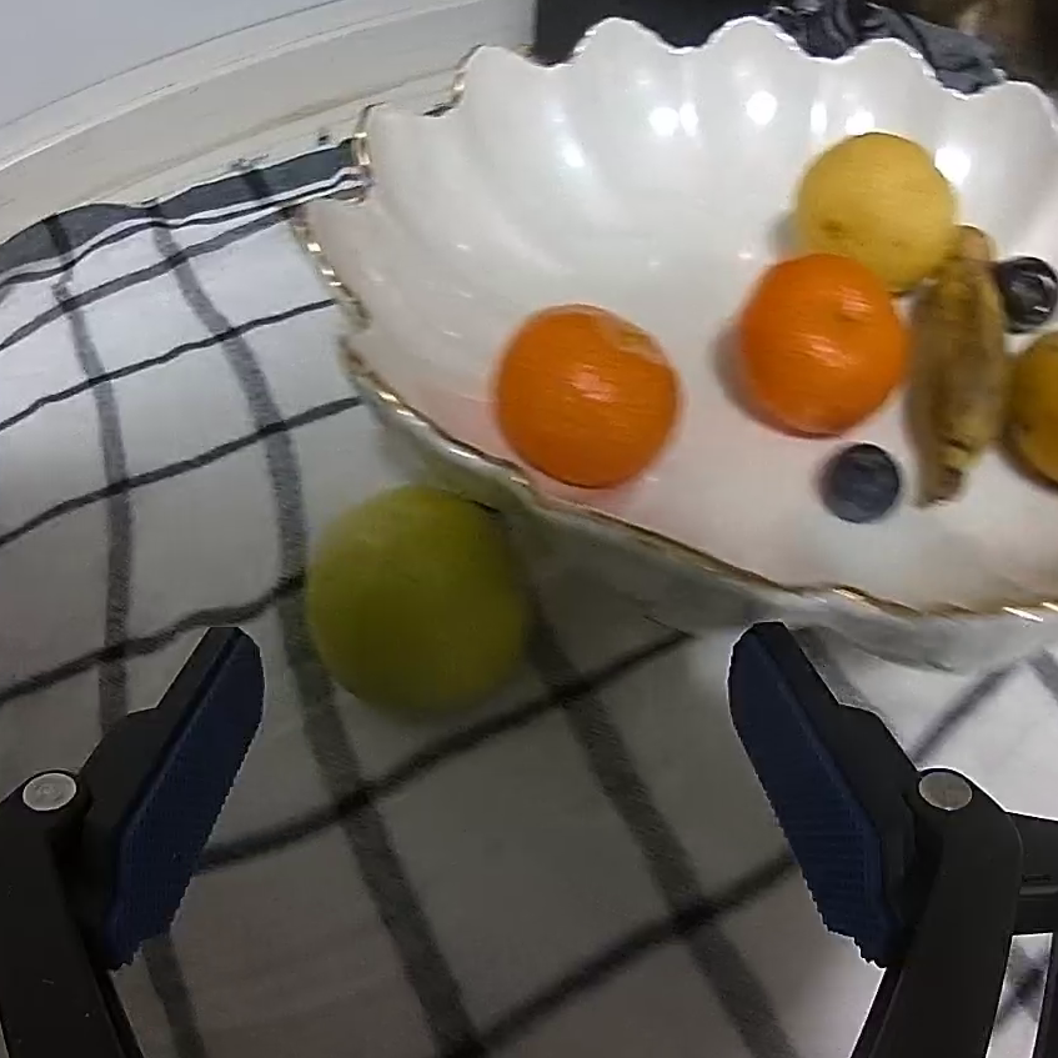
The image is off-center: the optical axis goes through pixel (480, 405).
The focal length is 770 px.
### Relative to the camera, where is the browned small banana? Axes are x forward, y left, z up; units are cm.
(17.5, -12.1, 1.6)

